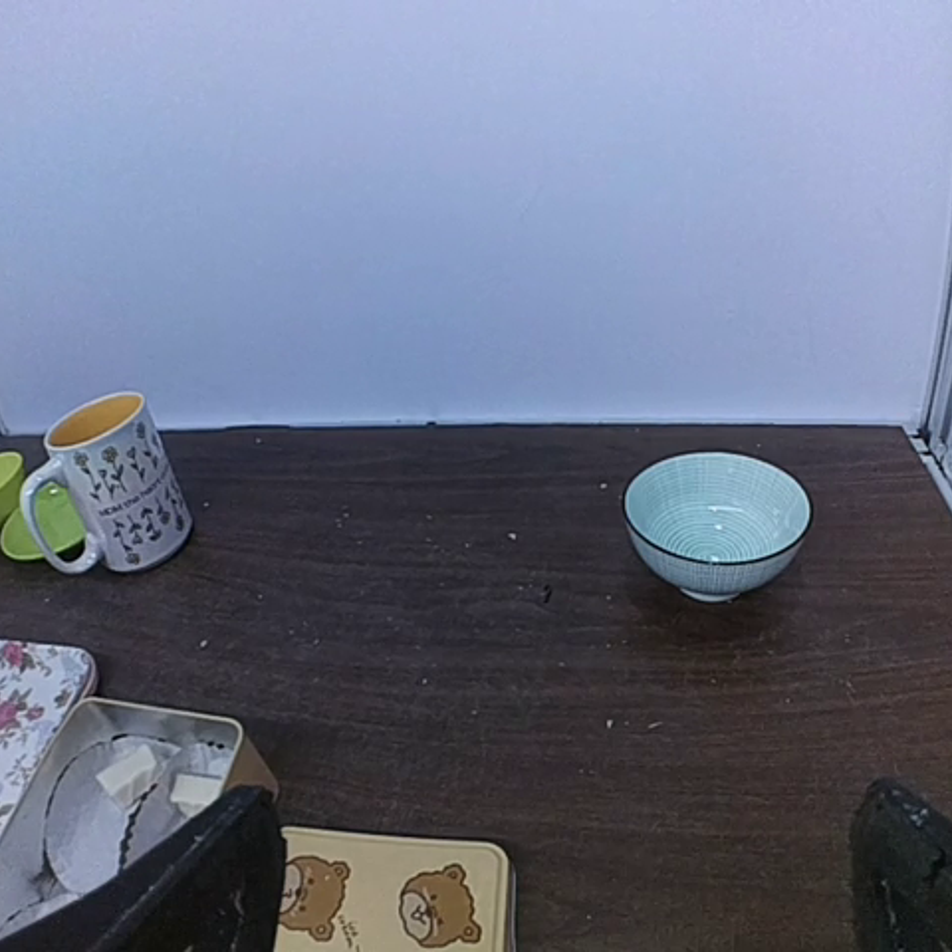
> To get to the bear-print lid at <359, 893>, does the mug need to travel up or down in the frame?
Down
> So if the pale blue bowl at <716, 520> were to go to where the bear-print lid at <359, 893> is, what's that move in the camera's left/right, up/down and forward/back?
Left 18.8 centimeters, down 15.0 centimeters, back 17.9 centimeters
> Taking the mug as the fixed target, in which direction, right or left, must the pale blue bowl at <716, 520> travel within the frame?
Left
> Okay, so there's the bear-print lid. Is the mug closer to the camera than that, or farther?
Farther
